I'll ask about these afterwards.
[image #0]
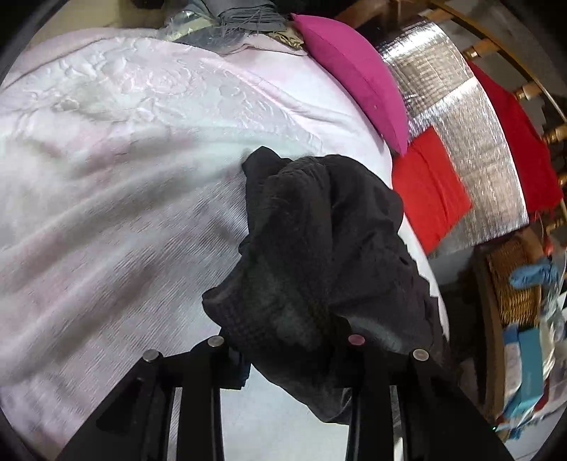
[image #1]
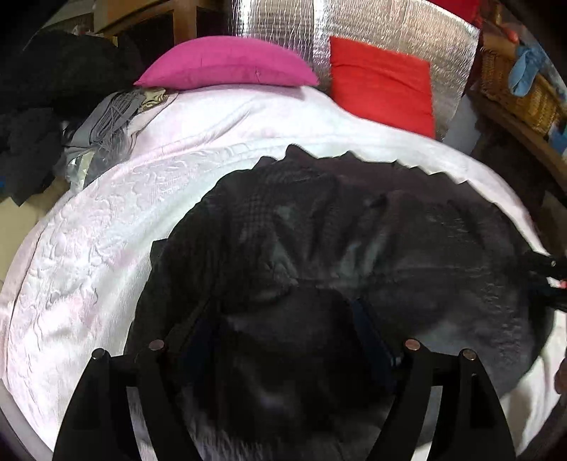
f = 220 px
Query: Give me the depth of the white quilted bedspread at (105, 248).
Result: Around 203 mm.
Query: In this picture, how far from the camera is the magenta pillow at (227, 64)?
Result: Around 309 mm.
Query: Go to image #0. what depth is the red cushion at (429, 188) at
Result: Around 636 mm.
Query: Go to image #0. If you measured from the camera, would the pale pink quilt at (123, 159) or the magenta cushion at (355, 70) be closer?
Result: The pale pink quilt.
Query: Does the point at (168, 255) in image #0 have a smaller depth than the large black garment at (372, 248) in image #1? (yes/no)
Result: No.
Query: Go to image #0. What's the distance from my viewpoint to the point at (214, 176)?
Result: Around 212 mm.
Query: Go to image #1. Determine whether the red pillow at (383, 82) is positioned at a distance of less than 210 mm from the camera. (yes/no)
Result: No.
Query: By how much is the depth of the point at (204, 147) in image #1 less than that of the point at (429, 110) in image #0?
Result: 226 mm.
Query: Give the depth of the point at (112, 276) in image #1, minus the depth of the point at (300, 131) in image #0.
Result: -194 mm.
